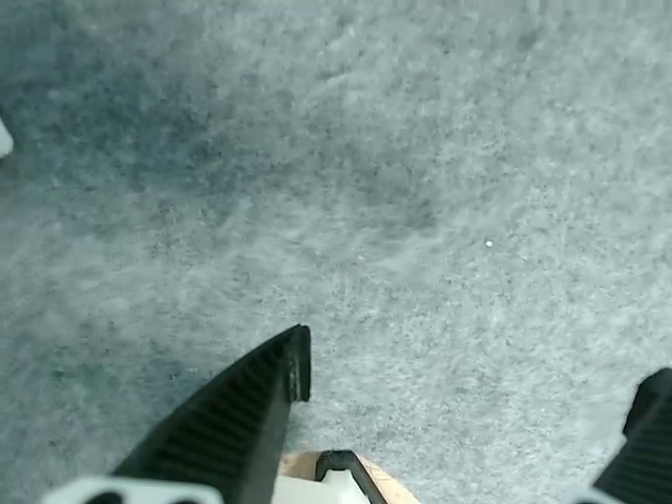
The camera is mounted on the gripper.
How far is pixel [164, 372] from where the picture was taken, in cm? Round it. Approximately 19 centimetres.
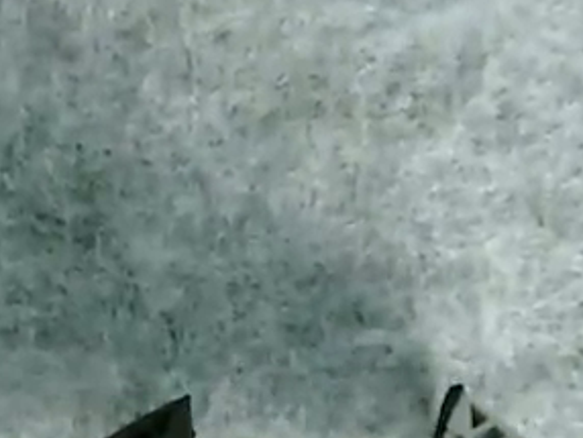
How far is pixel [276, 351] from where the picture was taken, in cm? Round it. Approximately 12 centimetres.
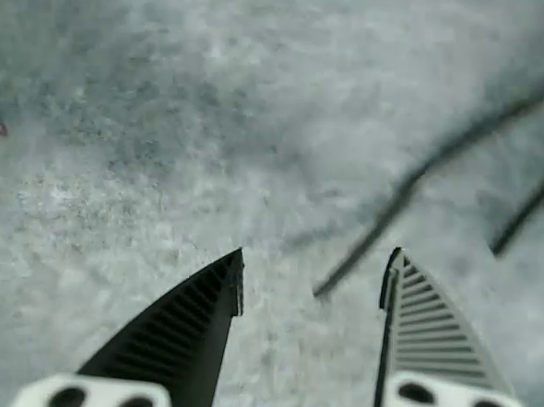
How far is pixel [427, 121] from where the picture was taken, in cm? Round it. Approximately 14 centimetres.
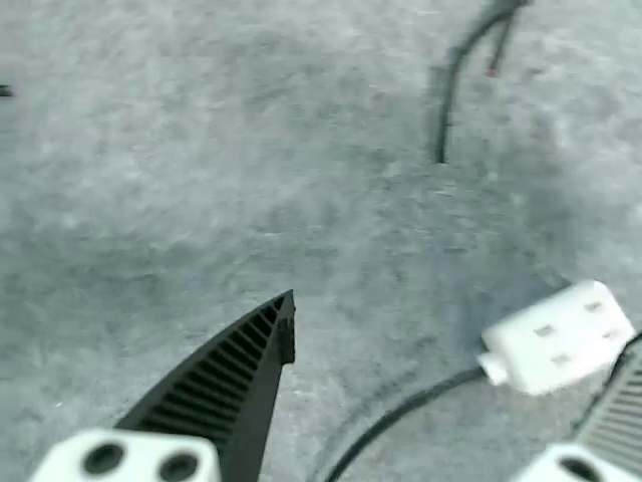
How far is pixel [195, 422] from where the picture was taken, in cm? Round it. Approximately 8 centimetres.
